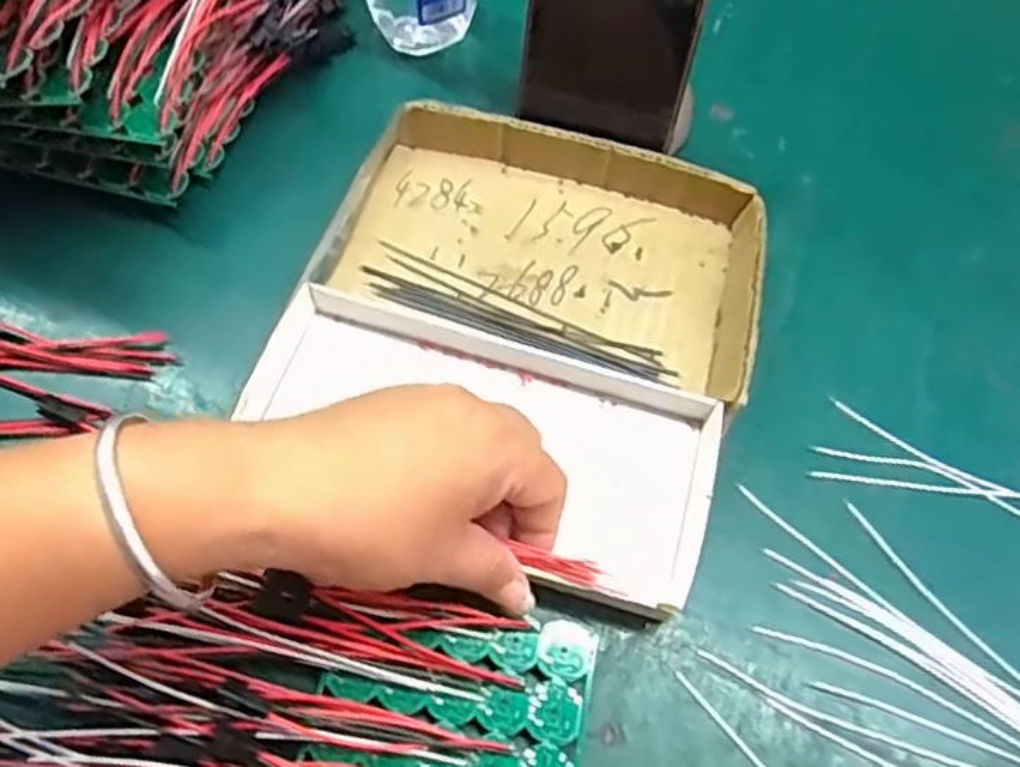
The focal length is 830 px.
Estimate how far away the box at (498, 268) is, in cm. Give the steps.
Edges: (351, 182), (761, 302)
True span ~ 19.8 cm
Apparent span = sqrt((761 - 351)**2 + (302 - 182)**2) = 427 px
Depth = focal length * true span / apparent span = 830 * 19.8 / 427 = 38.5 cm
